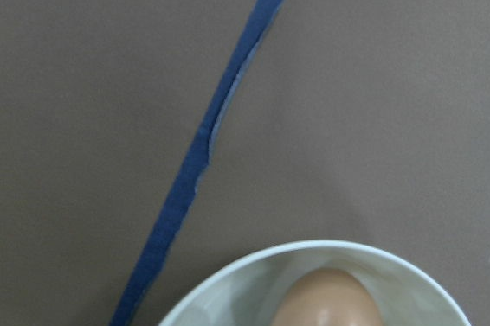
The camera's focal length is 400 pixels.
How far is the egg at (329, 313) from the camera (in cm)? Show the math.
Real size ~ 4.1 cm
Edge pixels: (276, 313), (379, 313)
Size in the image = 379 - 276 = 103 px
Depth = focal length * real size / size in the image = 400 * 4.1 / 103 = 15.9 cm
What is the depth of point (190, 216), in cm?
16.5
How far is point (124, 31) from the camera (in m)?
0.161
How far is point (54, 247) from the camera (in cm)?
15.5
